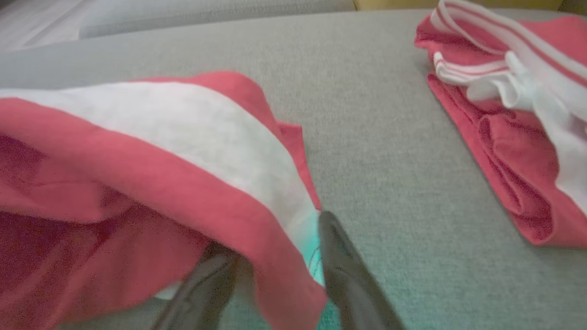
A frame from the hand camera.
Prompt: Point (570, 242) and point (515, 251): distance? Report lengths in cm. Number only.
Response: 2.3

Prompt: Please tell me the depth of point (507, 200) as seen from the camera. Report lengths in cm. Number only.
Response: 14.9

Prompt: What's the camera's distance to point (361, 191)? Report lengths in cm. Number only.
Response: 16.0

